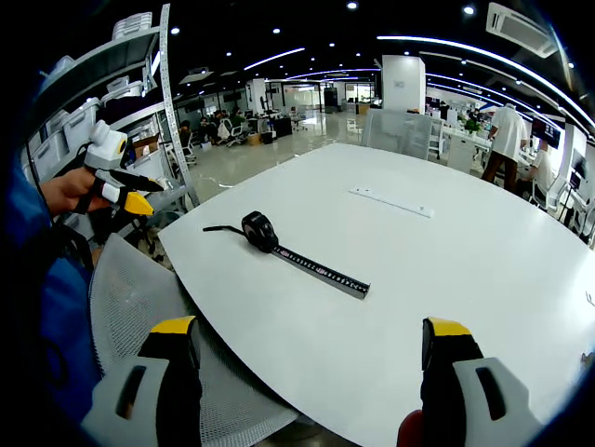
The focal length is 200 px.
What is the distance between the camera and the point at (447, 131)?
6.7 feet
What's the depth of the point at (267, 159) in this frame?
11.6 feet
Which would the camera see as farther away: the point at (461, 193) or the point at (281, 139)?
the point at (281, 139)
Any idea how far the point at (447, 131) is from the point at (267, 159)?
10.3 feet
Give me the depth of the point at (196, 145).
16.9 feet
At what distance from the camera does the point at (284, 85) appear?
17.3 feet
